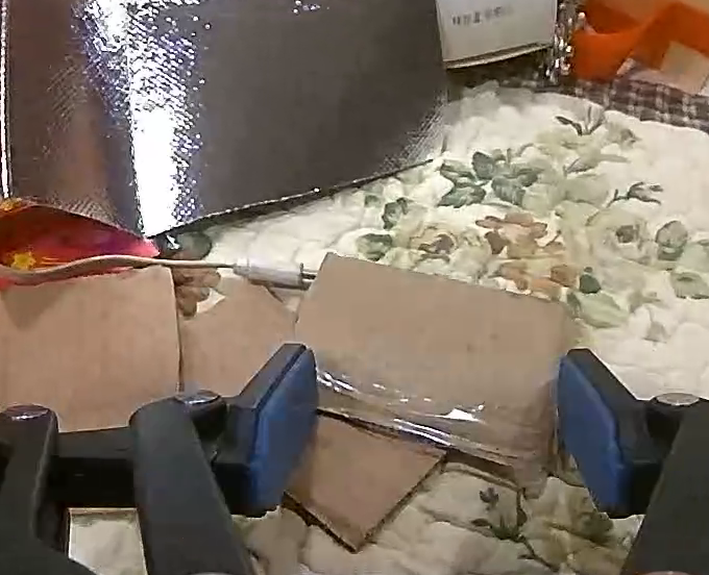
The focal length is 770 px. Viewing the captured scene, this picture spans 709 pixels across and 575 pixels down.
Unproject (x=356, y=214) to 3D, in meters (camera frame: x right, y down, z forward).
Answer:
(0.000, -0.021, 0.219)

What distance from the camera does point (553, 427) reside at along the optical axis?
0.478ft

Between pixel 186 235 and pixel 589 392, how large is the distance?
131 mm

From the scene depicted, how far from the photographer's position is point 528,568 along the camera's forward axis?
14.1 centimetres

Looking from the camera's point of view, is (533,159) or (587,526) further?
(533,159)

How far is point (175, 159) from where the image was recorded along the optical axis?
0.678 ft

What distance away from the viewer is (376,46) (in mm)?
227

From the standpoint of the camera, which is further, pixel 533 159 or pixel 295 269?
pixel 533 159

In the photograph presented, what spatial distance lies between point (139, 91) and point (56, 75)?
0.027 m

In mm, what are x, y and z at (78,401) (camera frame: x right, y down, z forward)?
(-61, 26, 164)

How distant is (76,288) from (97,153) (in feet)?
0.116

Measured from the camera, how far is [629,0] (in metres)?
0.252

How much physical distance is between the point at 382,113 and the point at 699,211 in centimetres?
10.1

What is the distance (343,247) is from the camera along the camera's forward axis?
209mm

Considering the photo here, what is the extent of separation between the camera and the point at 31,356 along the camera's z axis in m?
0.172

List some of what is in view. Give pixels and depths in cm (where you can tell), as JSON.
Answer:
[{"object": "cable", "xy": [250, 270]}, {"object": "folded silver foil sheet", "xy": [229, 88], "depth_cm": 21.2}]

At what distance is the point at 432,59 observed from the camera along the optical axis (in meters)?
0.236
